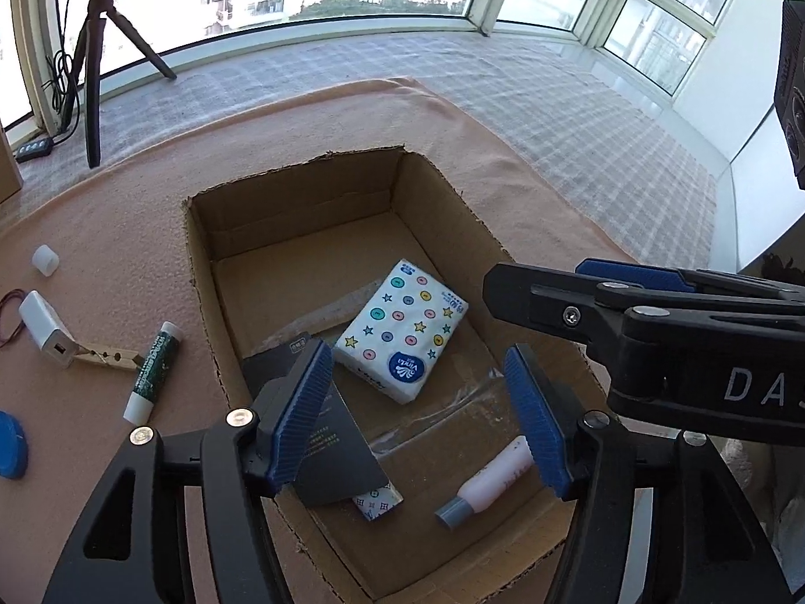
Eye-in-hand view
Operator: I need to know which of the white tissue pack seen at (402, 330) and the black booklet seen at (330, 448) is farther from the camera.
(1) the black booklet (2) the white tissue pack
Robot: (2)
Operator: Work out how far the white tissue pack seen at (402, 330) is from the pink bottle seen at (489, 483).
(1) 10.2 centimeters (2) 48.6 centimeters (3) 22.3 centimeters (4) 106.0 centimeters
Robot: (1)
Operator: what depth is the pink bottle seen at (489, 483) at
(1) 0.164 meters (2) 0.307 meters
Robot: (1)
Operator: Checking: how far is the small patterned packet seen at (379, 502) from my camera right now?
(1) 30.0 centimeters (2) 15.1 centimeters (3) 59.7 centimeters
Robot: (2)
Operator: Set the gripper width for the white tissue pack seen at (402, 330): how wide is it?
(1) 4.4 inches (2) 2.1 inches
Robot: (2)
